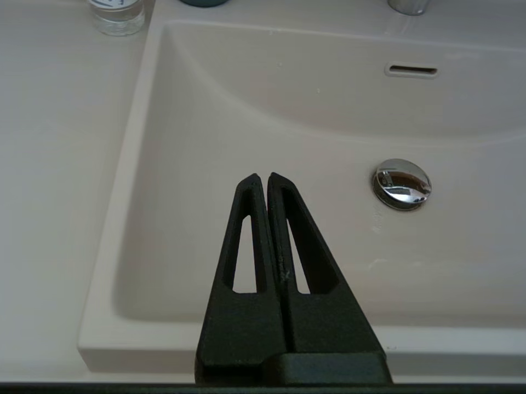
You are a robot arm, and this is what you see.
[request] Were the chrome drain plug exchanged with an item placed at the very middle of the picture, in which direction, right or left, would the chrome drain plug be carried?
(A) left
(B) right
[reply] A
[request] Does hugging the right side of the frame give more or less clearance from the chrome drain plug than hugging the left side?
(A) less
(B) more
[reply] A
